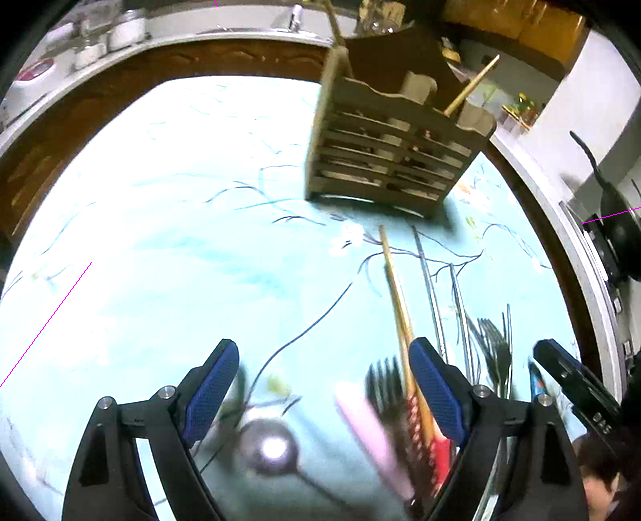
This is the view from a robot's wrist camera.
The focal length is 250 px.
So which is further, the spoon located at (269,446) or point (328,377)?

Point (328,377) is the more distant one.

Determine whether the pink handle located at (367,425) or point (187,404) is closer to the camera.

That's point (187,404).

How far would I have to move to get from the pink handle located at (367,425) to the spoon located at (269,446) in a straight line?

Estimated: 6.0 cm.

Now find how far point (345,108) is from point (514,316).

Somewhere around 26.0 cm.

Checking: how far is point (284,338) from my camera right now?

Approximately 14.9 cm.

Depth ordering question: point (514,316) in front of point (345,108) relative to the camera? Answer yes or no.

No.

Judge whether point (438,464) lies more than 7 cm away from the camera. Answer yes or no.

Yes.

